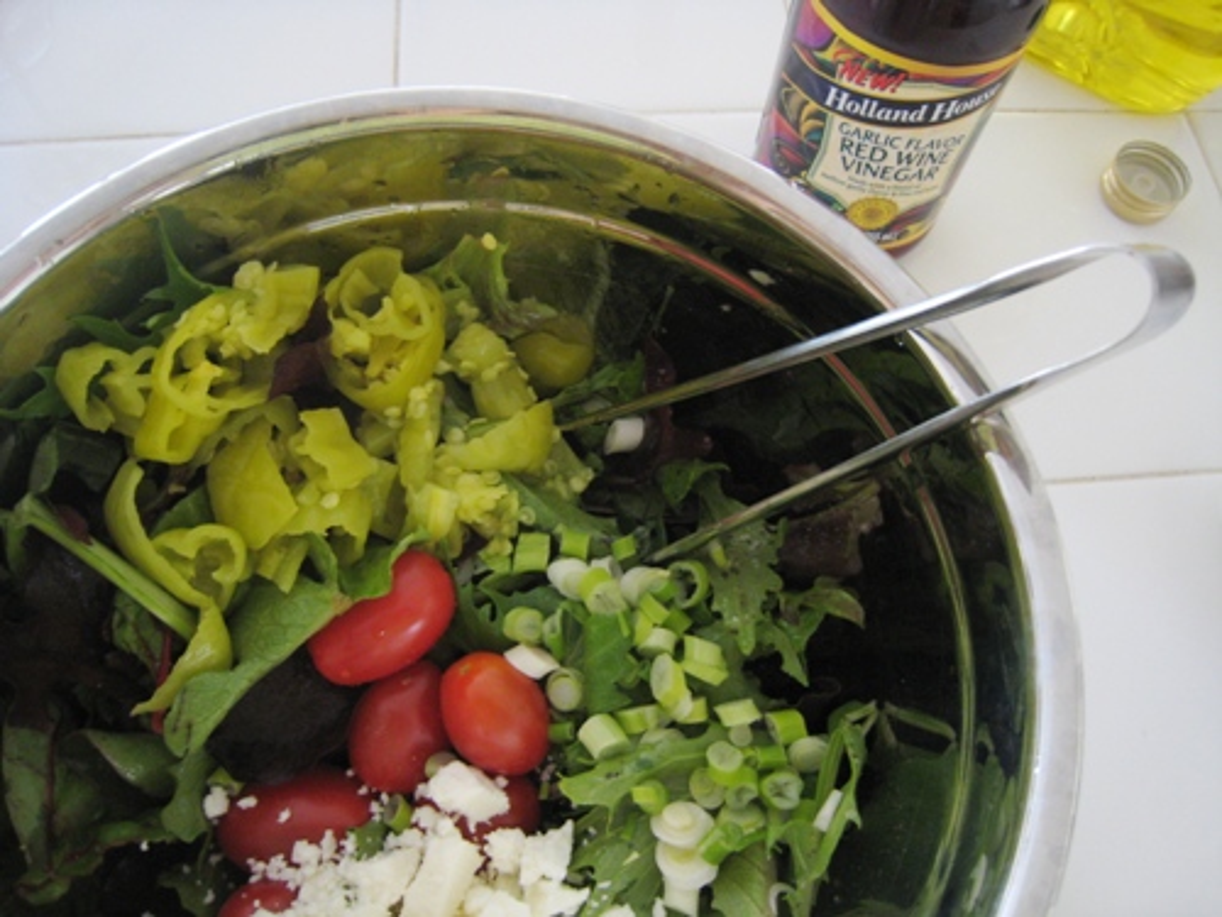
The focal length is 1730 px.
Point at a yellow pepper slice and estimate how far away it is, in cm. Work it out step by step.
Pixel: (179, 575)
Opposite edges: (135, 460), (213, 671)
Apparent size = sqrt((213 - 135)**2 + (671 - 460)**2) = 225 px
Actual size ~ 5.6 cm
Depth = focal length * actual size / apparent size = 1730 * 5.6 / 225 = 43.1 cm
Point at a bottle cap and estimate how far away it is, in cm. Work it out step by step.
Pixel: (1145, 182)
Opposite edges: (1103, 196), (1186, 167)
Apparent size = sqrt((1186 - 1103)**2 + (196 - 167)**2) = 88 px
Actual size ~ 3.0 cm
Depth = focal length * actual size / apparent size = 1730 * 3.0 / 88 = 59.0 cm
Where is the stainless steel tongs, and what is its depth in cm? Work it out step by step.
Pixel: (910, 319)
Opposite edges: (563, 426), (1189, 265)
Apparent size = sqrt((1189 - 563)**2 + (426 - 265)**2) = 646 px
Actual size ~ 14.0 cm
Depth = focal length * actual size / apparent size = 1730 * 14.0 / 646 = 37.5 cm
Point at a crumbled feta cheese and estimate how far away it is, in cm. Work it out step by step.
Pixel: (465, 793)
Opposite edges: (428, 781), (507, 808)
Apparent size = sqrt((507 - 428)**2 + (808 - 781)**2) = 83 px
Actual size ~ 2.1 cm
Depth = focal length * actual size / apparent size = 1730 * 2.1 / 83 = 43.8 cm
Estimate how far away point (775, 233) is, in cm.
42.8
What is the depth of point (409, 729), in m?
0.45
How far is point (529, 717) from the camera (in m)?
0.45
